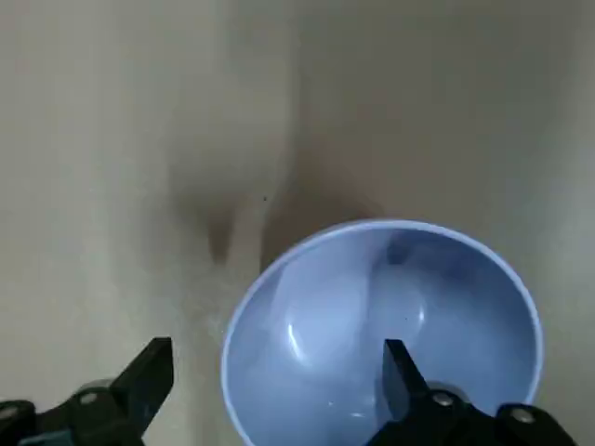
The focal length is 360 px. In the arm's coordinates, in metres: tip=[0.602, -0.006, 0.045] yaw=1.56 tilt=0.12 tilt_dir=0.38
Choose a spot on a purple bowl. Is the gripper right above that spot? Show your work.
Purple bowl: at (317, 296)
Going straight down, the gripper lands at: (281, 314)
Error right in the image ≈ 0.019 m
Error up in the image ≈ 0.006 m
Image right, in the arm's axes = (cos(yaw), sin(yaw)) = (cos(1.56), sin(1.56)) = (0.011, 1.000)
Image up, in the arm's axes = (-sin(yaw), cos(yaw)) = (-1.000, 0.011)
Move = error right · image right + error up · image up = 0.019 · (0.011, 1.000) + 0.006 · (-1.000, 0.011) = (-0.006, 0.019) m
New position = tip + move = (0.602, -0.006) + (-0.006, 0.019) = (0.596, 0.013) m
Length of the move = √((-0.006)² + 0.019²) = 0.01992 m
Lined up (within 0.02 m)? 0.01992 < 0.02, so yes
